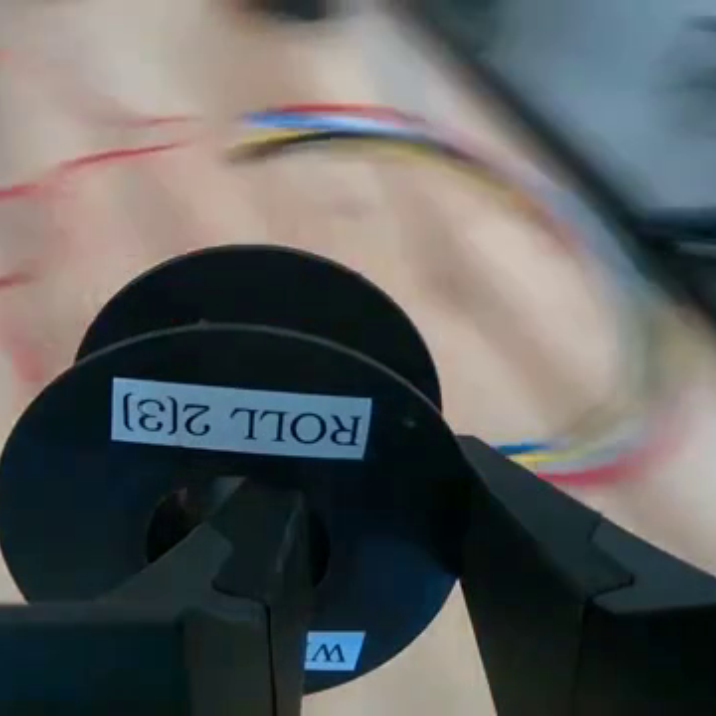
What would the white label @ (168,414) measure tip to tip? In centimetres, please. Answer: approx. 3.5 centimeters
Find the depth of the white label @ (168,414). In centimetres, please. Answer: approx. 8.6 centimeters
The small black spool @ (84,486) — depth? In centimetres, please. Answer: approx. 9.0 centimeters
